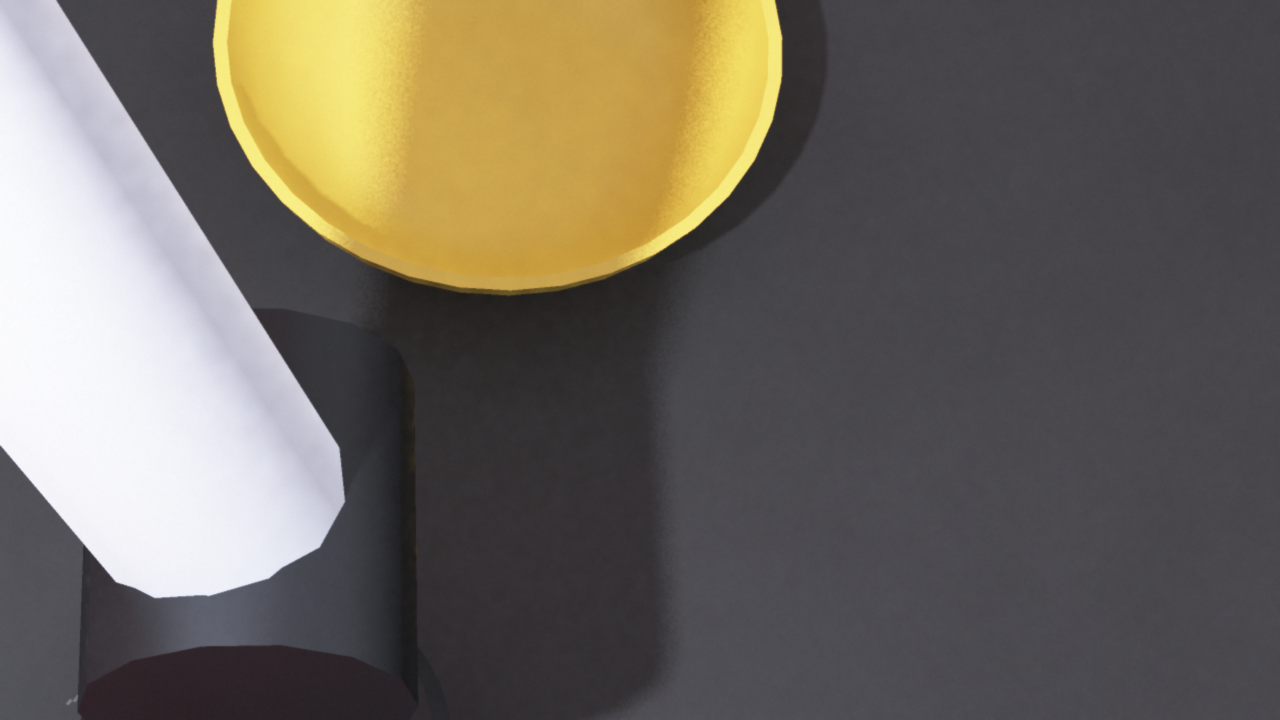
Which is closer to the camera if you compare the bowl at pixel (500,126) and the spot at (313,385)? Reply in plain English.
It looks like the spot at (313,385) is nearer.

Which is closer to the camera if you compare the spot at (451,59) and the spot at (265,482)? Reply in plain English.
It looks like the spot at (265,482) is nearer.

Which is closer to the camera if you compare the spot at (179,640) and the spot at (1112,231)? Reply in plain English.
It looks like the spot at (179,640) is nearer.

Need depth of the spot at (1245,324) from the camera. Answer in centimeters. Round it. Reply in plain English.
It's 77 cm away.

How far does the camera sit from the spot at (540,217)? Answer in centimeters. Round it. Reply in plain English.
Around 76 cm.

